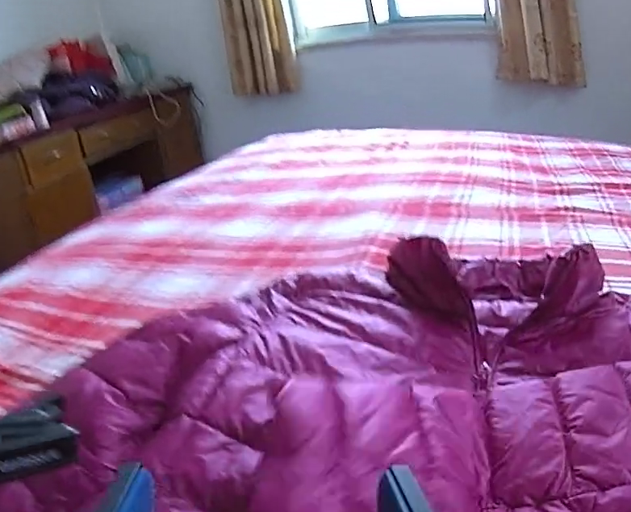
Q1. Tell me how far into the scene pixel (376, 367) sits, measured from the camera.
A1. 34.0 cm

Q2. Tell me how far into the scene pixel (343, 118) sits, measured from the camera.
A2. 230.0 cm

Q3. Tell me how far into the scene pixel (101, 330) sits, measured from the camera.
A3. 48.5 cm

